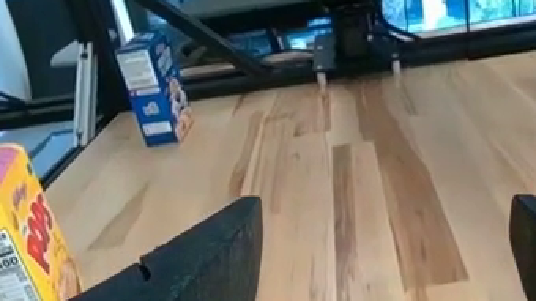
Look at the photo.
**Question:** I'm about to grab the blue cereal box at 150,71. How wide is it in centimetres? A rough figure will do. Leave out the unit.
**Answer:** 6

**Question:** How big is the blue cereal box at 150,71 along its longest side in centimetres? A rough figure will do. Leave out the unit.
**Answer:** 13

